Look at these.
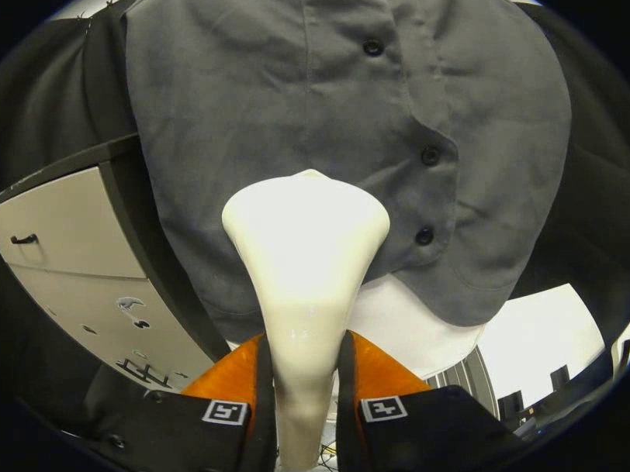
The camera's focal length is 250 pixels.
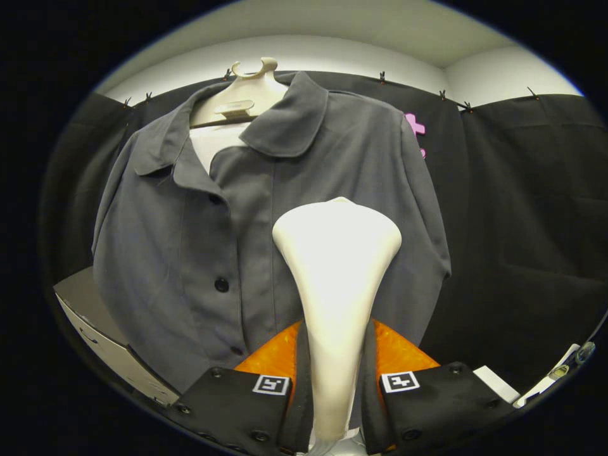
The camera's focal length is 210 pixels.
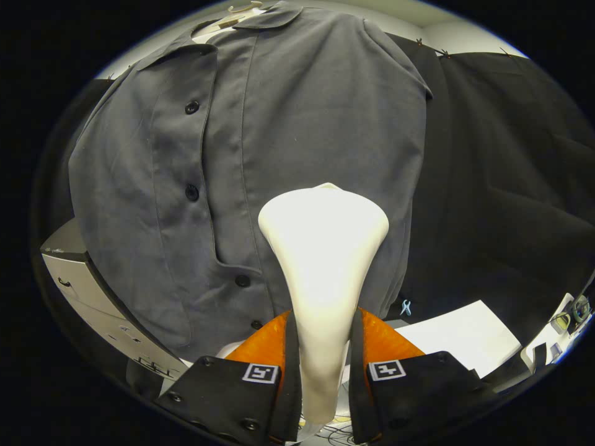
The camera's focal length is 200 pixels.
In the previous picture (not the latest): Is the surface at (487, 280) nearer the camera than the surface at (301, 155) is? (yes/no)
No
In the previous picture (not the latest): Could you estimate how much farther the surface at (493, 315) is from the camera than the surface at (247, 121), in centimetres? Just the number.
36.9
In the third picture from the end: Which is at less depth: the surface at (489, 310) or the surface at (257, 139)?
surface at (257, 139)
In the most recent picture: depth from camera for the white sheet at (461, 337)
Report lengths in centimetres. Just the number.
42.4
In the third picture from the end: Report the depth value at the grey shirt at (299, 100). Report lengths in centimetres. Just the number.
16.6
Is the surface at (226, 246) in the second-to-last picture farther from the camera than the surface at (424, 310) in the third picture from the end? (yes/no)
No
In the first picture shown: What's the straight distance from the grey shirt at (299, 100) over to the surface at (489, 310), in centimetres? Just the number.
35.2
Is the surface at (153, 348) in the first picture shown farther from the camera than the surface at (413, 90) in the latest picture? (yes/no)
Yes
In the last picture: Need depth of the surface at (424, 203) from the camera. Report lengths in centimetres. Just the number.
84.3
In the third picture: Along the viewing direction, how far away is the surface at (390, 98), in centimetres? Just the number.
13.5
